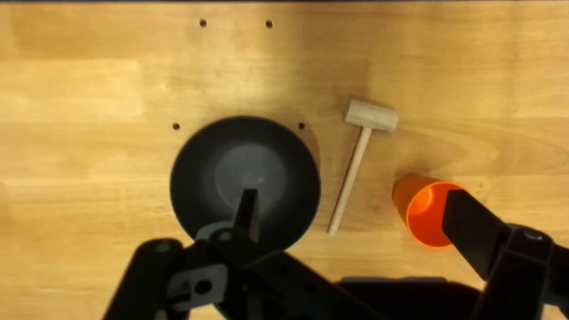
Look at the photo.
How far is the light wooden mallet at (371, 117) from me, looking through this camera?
16.3 inches.
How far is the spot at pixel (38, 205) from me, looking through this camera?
18.3 inches.
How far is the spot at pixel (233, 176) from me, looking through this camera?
17.9 inches.
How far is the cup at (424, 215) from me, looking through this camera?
17.6 inches.
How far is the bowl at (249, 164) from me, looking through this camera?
17.8 inches.
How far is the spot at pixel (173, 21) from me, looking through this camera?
16.9 inches.
